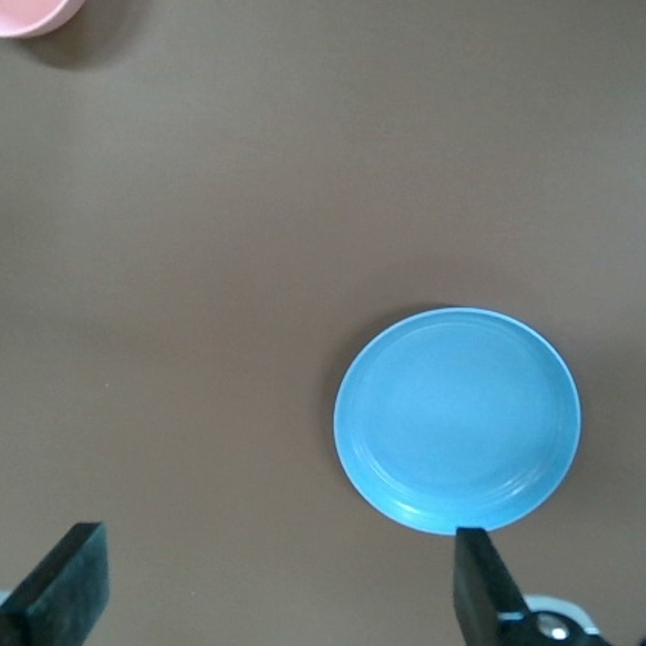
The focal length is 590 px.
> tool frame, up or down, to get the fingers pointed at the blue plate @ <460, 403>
down
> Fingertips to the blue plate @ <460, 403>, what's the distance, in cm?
around 35.8 cm
